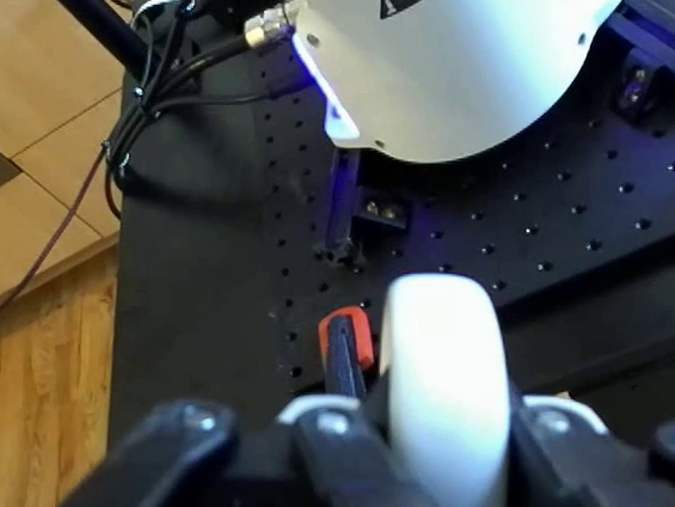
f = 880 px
Please report the distance between the lens and the handle @ (450, 382). about 13.0 cm
camera to the surface at (177, 231) distance pls about 65.0 cm
If you measured from the camera, would the surface at (482, 269) or the surface at (32, 7) be closer? the surface at (482, 269)
